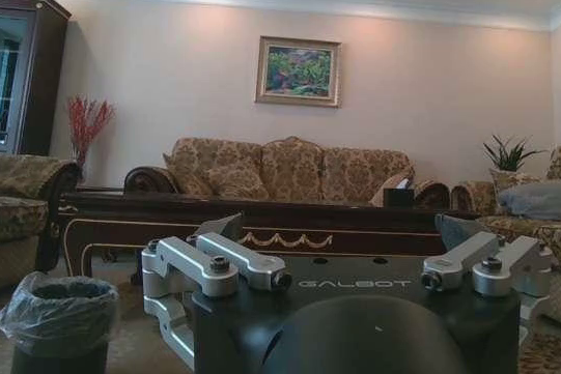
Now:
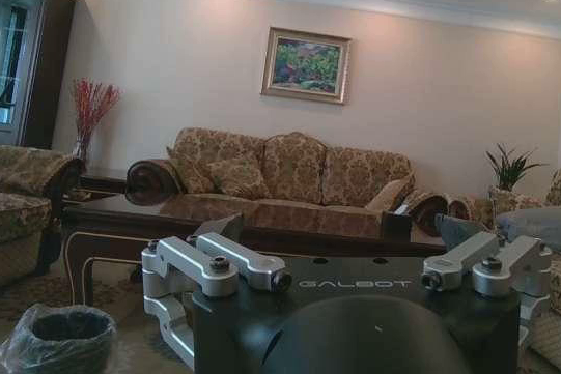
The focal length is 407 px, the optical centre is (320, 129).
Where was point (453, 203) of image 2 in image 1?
[455, 189]
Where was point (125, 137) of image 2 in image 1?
[122, 152]
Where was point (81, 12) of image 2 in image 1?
[73, 33]
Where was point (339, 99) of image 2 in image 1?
[333, 102]
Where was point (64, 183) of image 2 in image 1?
[61, 187]
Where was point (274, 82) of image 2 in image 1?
[267, 89]
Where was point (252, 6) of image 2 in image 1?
[243, 18]
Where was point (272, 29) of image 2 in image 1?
[263, 38]
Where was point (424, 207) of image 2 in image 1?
[426, 195]
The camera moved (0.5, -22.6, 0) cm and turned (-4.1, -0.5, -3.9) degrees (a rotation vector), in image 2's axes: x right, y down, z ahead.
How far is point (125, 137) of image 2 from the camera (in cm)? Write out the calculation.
Match in image 1: (122, 152)
Lens distortion: small
With the camera's turn undone = (122, 152) rotated by (4.1, 0.5, 3.9) degrees = (126, 110)
Shift in y = 110 - 137 = -27 px
Pixels from centre = 110 - 129 = -19 px
Depth = (focal length · move down - pixels from centre · move ahead) / shift = (407 · (-22.6) - (-19) · 0) / (-27) = (-9198.2 - 0) / (-27) = -9198.2 / (-27) = 340.7 cm
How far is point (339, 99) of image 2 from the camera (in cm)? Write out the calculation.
Match in image 1: (333, 102)
Lens distortion: small
With the camera's turn undone = (333, 102) rotated by (4.1, 0.5, 3.9) degrees = (339, 74)
Shift in y = 74 - 99 = -25 px
Pixels from centre = 74 - 129 = -55 px
Depth = (focal length · move down - pixels from centre · move ahead) / shift = (407 · (-22.6) - (-55) · 0) / (-25) = (-9198.2 - 0) / (-25) = -9198.2 / (-25) = 367.9 cm
